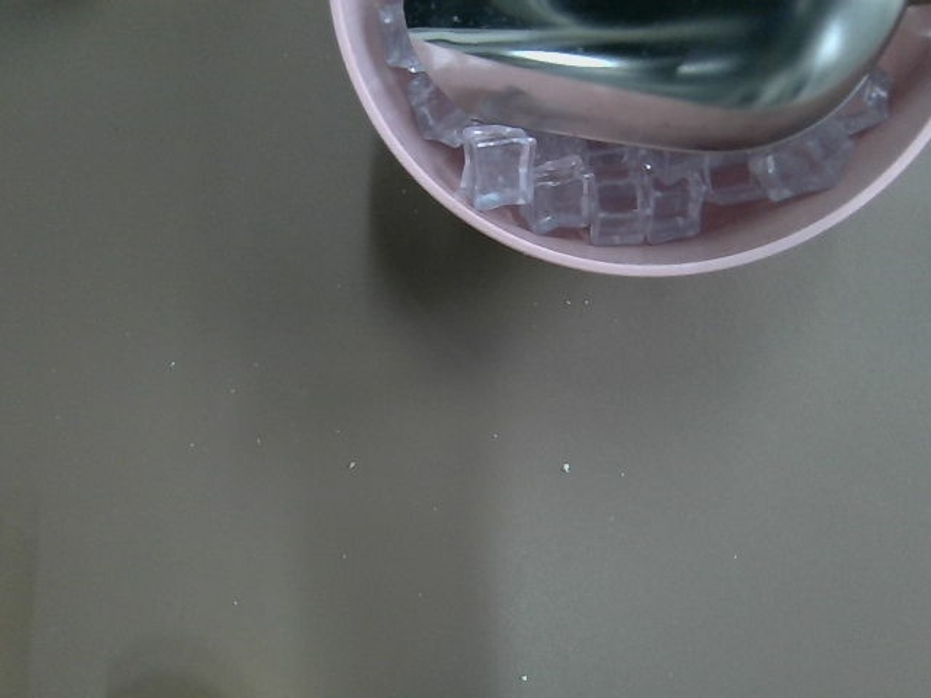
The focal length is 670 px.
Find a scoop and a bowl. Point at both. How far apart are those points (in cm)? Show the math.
Scoop: at (658, 73), depth ≈ 20.9 cm
Bowl: at (748, 233), depth ≈ 22.4 cm
Difference in the image plane ≈ 5.8 cm
Depth difference = 22.4 - 20.9 = 1.5 cm
Distance = √(difference in the image plane² + depth difference²) = √(5.8² + 1.5²) = 6.0 cm
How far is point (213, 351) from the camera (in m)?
0.318
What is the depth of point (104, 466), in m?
0.324
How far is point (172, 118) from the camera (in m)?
0.316
